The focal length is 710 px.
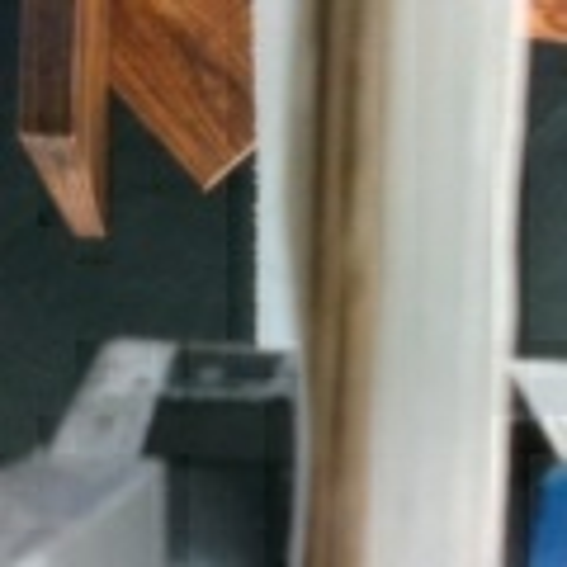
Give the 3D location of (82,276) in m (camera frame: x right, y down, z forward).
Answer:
(-0.188, -0.025, 0.603)

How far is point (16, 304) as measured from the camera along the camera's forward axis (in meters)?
0.606

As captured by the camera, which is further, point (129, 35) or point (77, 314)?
point (77, 314)

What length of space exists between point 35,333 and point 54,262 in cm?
6.3

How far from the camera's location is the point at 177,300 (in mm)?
613

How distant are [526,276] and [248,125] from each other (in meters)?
0.329

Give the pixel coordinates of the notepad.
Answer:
(403, 285)

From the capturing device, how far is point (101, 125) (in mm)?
265

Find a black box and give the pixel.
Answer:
(219, 403)

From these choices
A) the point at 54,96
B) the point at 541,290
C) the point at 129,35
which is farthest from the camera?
the point at 541,290

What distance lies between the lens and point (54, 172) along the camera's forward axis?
195 mm

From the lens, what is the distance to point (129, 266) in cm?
60.4

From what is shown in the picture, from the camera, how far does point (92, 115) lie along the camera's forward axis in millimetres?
221

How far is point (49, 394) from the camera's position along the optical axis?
2.035 feet

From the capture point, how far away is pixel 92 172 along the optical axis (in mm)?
224

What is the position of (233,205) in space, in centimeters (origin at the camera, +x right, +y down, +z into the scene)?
(-6.2, -8.5, 60.5)

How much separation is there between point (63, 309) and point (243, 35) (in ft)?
1.149

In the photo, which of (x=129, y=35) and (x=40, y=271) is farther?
(x=40, y=271)

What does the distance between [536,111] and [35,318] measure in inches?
17.27
